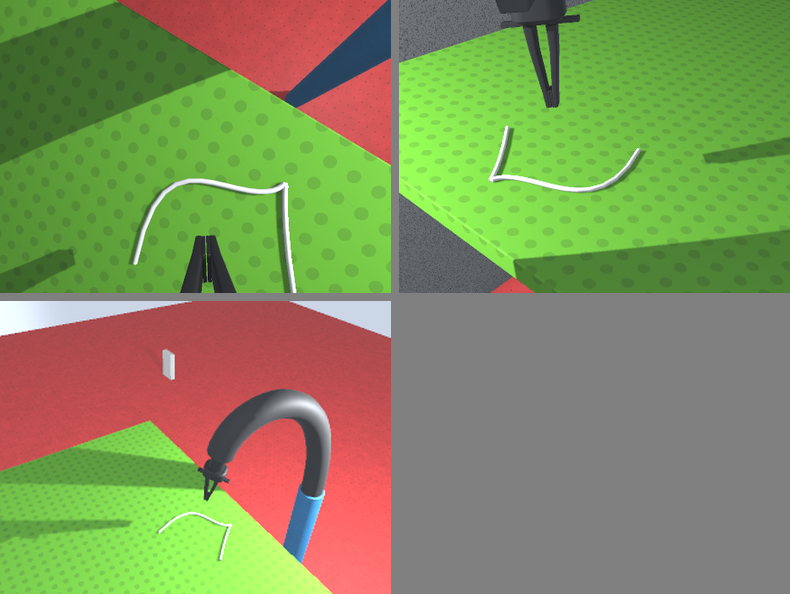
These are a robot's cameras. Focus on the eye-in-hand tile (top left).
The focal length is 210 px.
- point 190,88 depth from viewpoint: 27 centimetres.
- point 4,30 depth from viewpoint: 33 centimetres.
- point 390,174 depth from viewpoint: 23 centimetres.
